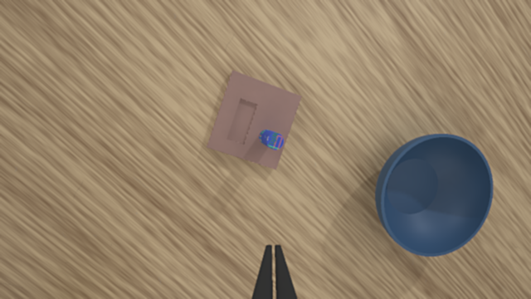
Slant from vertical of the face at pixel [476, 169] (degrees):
16
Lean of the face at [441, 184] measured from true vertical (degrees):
57
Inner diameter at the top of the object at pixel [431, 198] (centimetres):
15.0
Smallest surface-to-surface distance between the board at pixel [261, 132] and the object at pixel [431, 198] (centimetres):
12.5
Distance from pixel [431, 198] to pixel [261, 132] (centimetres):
26.9
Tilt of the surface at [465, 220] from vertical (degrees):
21
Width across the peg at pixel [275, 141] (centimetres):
1.9
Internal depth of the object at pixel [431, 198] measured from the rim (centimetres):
5.4
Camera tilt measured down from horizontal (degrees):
77
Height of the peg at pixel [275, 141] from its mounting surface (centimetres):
5.3
